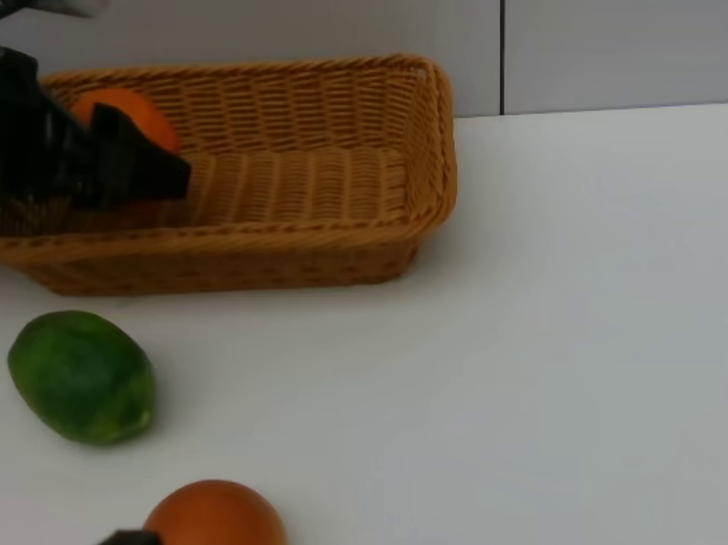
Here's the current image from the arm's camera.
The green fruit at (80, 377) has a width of 8.2 centimetres.
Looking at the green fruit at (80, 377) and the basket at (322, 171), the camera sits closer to the green fruit.
